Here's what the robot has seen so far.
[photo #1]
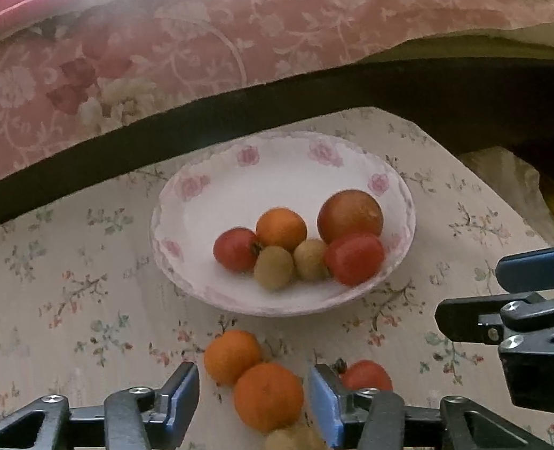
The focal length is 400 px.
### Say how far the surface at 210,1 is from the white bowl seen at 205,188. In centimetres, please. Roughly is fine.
Approximately 18 cm.

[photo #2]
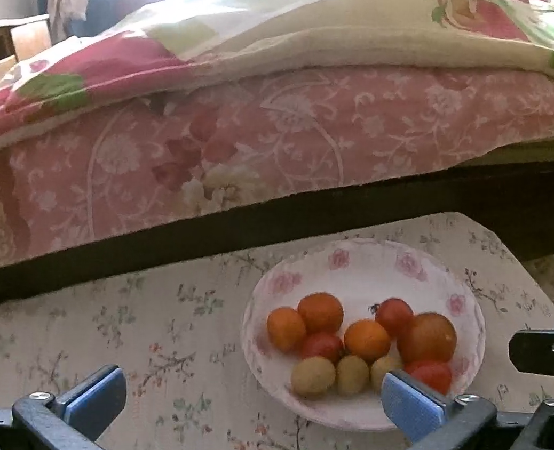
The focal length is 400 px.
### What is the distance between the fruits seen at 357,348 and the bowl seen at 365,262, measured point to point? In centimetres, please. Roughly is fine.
Approximately 10 cm.

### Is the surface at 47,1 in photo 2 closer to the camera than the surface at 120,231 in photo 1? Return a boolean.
False

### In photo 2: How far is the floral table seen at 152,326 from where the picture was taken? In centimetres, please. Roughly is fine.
Approximately 33 cm.

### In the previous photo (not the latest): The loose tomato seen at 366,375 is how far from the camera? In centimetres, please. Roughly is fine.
Approximately 19 cm.

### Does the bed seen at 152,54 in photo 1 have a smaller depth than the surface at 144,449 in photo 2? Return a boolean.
False

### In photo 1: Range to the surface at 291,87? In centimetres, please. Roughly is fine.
Approximately 38 cm.

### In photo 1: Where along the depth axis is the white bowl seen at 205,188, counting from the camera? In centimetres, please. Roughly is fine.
Approximately 32 cm.

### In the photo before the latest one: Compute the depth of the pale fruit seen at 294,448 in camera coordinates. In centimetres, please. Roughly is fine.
Approximately 17 cm.

